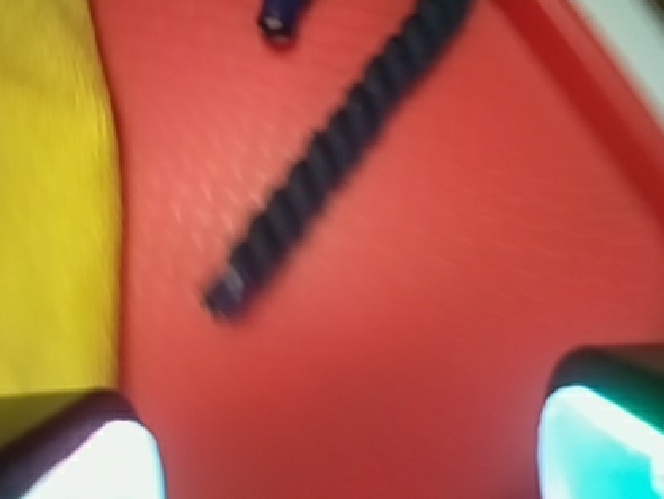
I want to know how far the spot at (158, 43) is from the spot at (480, 150). I need it in millimeters.
115
What's the distance from my viewpoint to the spot at (480, 150)? I need it in millimeters.
179
From the viewpoint of this shot, is the spot at (158, 43) under 300 mm away?
Yes.
